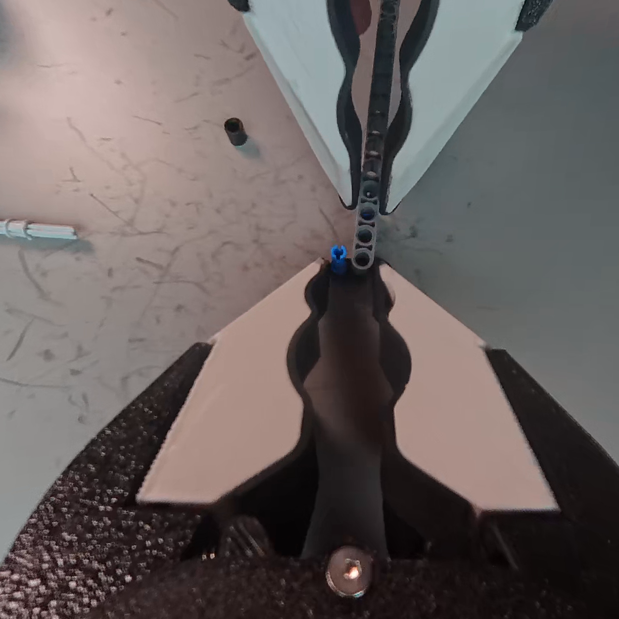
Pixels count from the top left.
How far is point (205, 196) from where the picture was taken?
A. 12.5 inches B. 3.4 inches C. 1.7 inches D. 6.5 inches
D
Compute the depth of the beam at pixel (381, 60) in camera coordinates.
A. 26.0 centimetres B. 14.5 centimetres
B
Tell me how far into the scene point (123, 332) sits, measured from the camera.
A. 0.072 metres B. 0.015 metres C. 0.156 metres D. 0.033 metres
C
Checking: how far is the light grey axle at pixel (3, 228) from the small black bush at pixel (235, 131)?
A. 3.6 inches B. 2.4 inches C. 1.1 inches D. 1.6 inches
A
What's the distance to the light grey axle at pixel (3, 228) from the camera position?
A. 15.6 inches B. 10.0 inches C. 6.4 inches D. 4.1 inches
C
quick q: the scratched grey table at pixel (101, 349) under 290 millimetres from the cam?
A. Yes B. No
A
